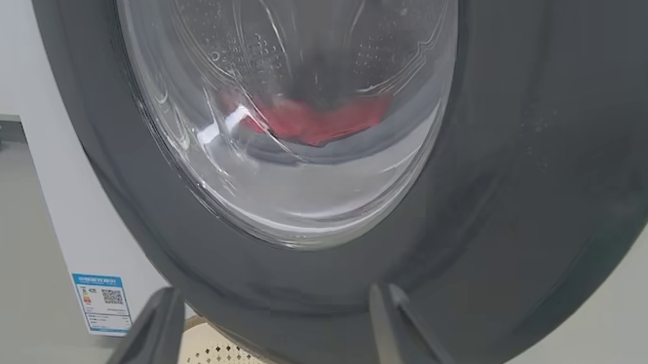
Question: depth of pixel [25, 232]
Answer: 849 millimetres

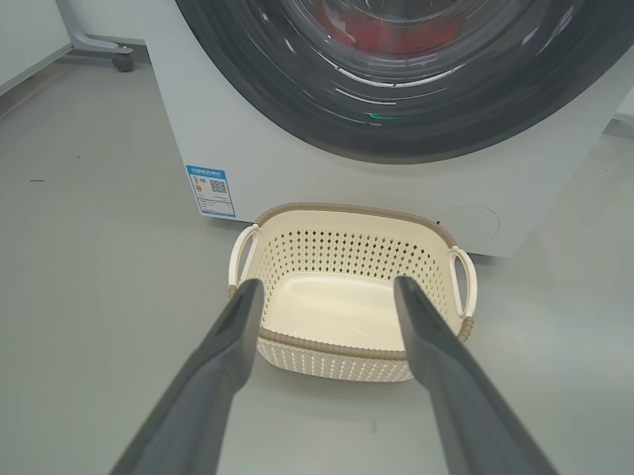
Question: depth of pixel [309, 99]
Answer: 373 millimetres

